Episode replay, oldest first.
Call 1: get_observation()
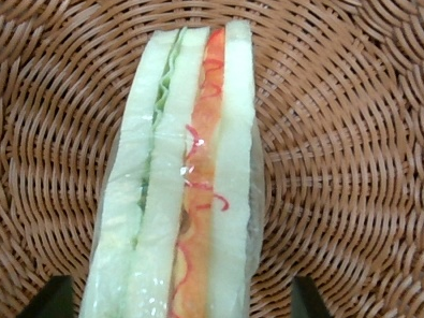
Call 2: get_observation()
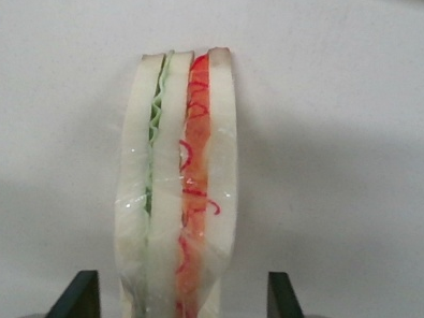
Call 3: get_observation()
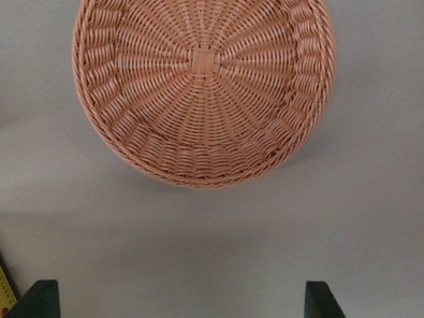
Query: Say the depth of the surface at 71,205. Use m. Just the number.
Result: 0.587
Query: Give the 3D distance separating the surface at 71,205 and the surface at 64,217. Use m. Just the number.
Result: 0.022
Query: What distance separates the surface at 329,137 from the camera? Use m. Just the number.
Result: 0.536
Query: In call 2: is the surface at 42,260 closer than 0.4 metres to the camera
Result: Yes
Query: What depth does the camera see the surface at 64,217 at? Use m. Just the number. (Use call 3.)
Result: 0.594
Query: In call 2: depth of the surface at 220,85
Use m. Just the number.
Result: 0.178
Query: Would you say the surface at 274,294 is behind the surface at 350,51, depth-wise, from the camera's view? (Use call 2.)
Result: No
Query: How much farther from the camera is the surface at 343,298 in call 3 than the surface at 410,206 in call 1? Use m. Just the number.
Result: 0.406
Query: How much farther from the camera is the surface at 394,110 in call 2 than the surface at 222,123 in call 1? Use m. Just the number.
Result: 0.068
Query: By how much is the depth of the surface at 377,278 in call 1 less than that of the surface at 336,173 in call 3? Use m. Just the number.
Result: 0.332
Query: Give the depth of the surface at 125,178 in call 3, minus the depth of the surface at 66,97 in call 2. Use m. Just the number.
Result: 0.346
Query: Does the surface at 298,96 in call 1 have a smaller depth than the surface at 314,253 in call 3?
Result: Yes
